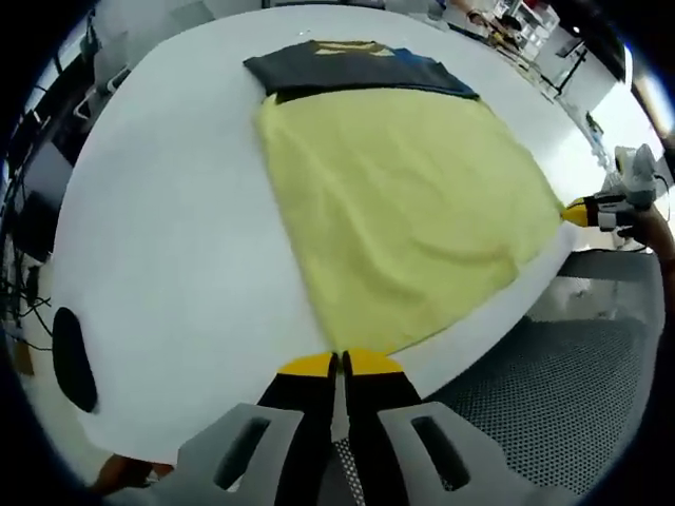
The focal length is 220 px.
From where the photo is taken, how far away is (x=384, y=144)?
18.0 centimetres

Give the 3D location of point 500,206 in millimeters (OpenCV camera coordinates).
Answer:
(160, -48, 181)

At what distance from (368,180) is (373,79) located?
167 millimetres

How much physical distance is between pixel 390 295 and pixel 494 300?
93 mm

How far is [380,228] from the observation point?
6.01 inches

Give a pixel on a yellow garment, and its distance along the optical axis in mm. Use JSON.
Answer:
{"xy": [402, 210], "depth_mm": 160}

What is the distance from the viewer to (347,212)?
6.03 inches

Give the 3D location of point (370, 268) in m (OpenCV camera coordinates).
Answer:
(0.018, 0.009, 0.143)

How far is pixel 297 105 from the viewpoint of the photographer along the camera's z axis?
185 millimetres

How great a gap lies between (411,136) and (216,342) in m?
0.24

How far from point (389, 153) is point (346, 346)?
0.513ft

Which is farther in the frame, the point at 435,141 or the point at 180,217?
the point at 435,141

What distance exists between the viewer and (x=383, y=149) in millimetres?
178

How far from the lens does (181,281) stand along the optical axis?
12.3 centimetres

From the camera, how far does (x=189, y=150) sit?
15.7 cm

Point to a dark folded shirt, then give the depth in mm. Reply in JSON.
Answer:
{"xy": [348, 67], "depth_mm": 217}

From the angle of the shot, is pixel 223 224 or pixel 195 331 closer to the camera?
pixel 195 331

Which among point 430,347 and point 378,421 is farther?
point 430,347

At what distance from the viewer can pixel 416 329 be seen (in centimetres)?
13.5
